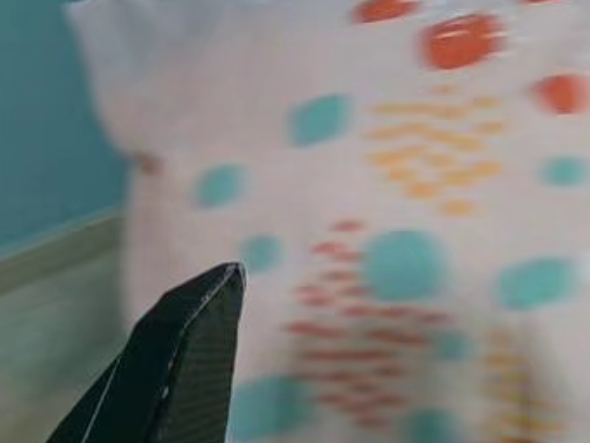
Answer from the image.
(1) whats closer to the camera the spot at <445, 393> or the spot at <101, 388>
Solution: the spot at <101, 388>
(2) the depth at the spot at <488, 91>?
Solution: 27.8cm
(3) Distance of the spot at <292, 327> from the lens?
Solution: 26.9cm
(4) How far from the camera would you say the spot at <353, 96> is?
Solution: 29.3cm
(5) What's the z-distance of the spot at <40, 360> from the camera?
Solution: 92.6cm
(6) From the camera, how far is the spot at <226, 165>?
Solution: 30.0cm
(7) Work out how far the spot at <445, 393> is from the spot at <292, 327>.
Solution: 6.1cm
